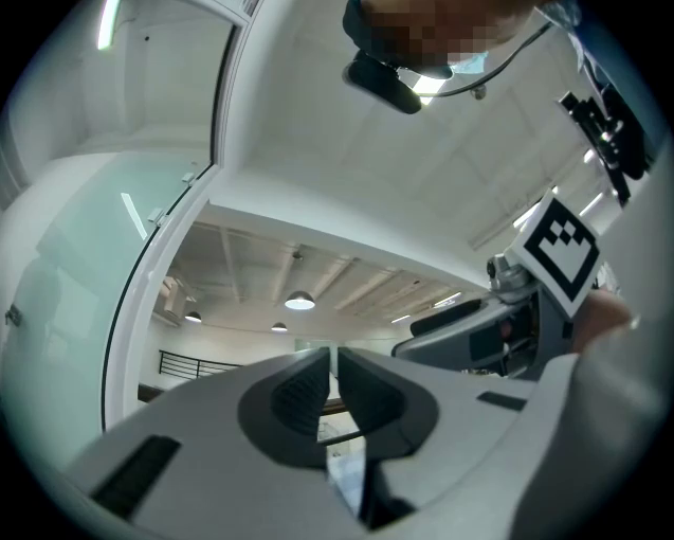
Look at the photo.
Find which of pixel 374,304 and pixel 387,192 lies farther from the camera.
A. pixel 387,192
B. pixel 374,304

B

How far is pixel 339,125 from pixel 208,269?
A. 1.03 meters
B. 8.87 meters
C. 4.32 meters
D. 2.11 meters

C

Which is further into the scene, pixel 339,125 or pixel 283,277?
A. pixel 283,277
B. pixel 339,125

A

